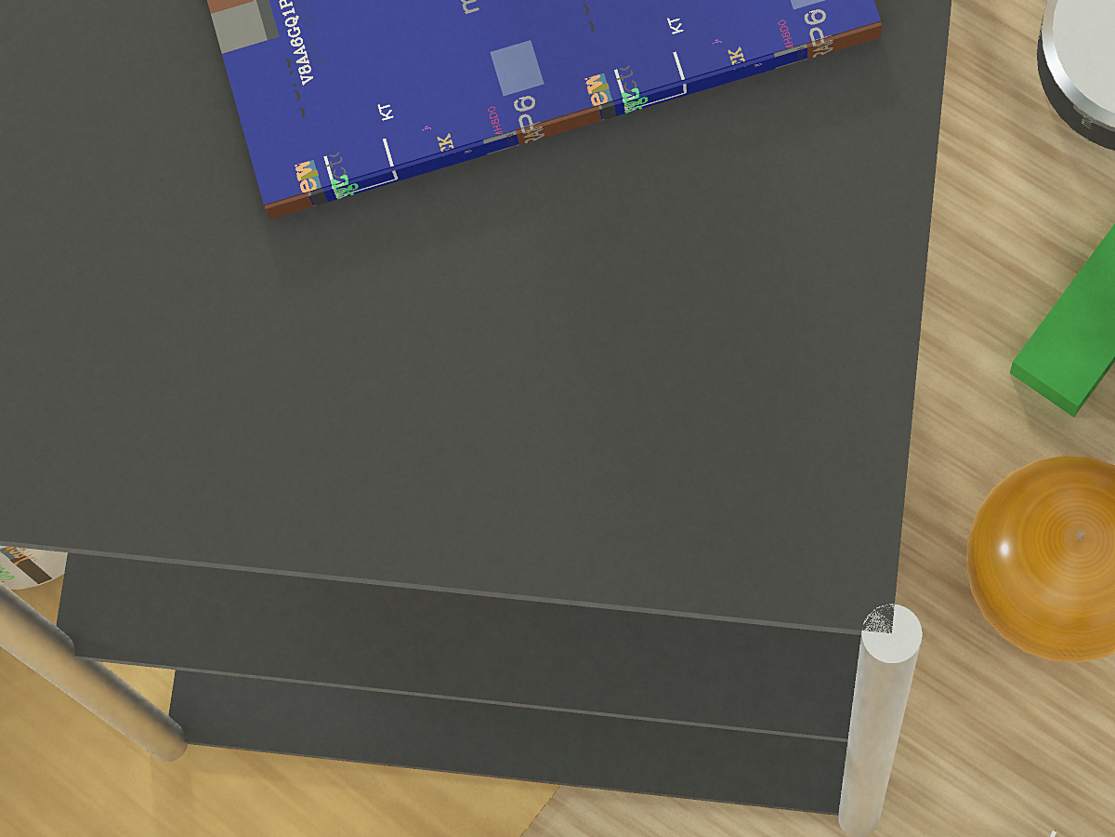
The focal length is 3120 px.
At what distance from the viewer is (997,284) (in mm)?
1267

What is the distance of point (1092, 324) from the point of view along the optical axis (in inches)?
48.90

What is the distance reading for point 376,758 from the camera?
1.228 m

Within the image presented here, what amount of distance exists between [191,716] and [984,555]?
318 millimetres

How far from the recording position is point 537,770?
4.010 feet

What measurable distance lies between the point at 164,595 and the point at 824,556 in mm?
295

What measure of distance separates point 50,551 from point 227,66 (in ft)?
1.305

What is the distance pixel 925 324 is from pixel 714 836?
224 millimetres

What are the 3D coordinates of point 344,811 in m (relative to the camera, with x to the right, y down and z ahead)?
(-0.084, 0.155, 1.231)

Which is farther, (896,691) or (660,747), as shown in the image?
(660,747)

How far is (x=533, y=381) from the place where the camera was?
853 mm

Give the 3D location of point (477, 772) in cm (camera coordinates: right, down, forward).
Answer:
(-3.1, 13.8, 122.4)

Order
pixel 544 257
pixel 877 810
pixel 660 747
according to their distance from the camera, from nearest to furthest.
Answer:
pixel 544 257 < pixel 877 810 < pixel 660 747

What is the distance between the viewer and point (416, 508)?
0.846 metres

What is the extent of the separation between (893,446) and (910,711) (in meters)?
0.404

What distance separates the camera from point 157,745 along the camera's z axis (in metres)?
1.203

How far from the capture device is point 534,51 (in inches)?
34.07

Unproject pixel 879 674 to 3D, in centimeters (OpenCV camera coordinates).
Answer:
(8.7, 6.9, 84.8)

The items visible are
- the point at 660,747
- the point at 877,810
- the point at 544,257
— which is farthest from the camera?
the point at 660,747

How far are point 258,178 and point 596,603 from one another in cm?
15.1

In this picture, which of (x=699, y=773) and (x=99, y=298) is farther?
(x=699, y=773)

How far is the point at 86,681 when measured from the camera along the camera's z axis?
107.0 centimetres

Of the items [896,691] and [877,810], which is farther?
[877,810]
